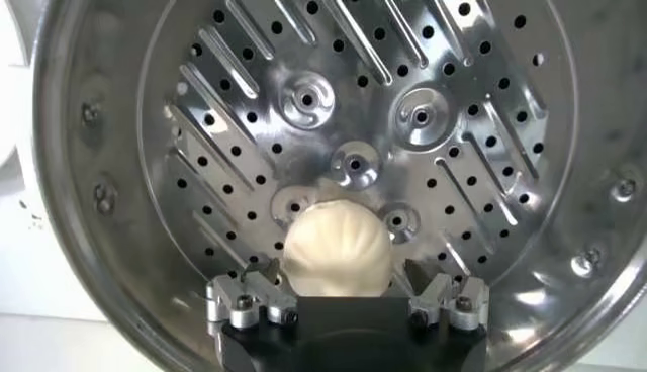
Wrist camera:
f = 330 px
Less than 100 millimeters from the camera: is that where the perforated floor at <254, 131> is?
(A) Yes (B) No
(B) No
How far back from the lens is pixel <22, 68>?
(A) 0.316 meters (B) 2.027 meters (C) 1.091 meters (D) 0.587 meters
(A) 0.316 meters
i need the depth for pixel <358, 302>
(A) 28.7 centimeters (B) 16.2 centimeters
(B) 16.2 centimeters
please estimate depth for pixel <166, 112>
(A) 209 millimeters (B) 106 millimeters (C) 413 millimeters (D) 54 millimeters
(A) 209 millimeters
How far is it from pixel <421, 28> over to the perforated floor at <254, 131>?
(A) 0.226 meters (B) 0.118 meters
(B) 0.118 meters
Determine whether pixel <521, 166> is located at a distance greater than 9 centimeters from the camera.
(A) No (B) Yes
(B) Yes
